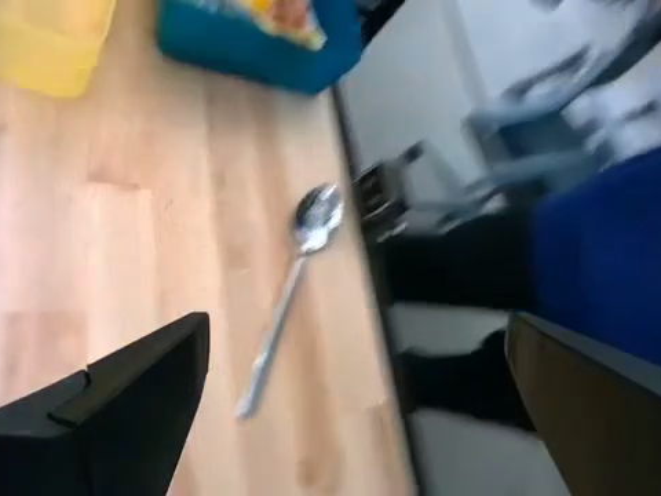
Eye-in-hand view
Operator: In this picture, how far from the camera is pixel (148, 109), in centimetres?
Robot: 35.3 cm
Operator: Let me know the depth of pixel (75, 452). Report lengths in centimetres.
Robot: 5.6 cm
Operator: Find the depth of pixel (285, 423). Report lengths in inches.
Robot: 12.6 in
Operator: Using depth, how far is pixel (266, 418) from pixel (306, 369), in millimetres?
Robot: 48 mm
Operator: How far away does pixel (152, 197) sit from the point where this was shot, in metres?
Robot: 0.328 m
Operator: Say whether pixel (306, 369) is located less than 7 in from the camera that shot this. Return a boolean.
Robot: false
